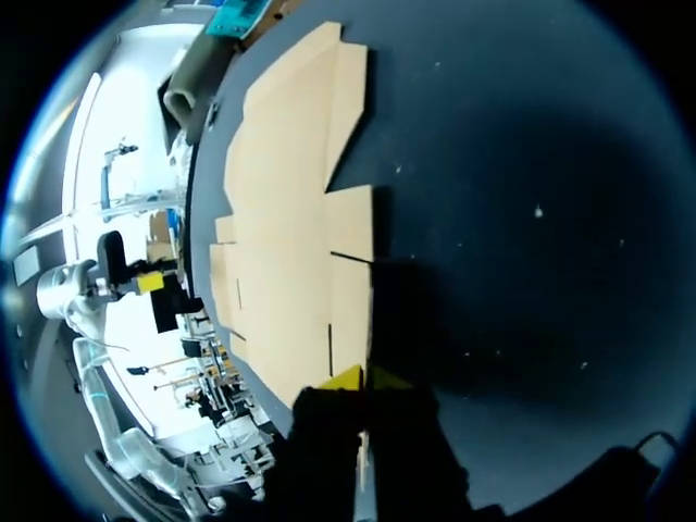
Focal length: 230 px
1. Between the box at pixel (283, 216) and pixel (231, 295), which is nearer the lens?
The box at pixel (283, 216)
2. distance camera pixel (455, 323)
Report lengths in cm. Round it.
9 cm
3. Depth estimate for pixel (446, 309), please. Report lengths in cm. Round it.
9 cm
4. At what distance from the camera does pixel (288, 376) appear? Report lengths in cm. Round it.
21 cm
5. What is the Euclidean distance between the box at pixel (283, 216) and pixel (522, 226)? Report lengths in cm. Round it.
16 cm
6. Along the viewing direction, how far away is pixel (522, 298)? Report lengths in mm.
72 mm
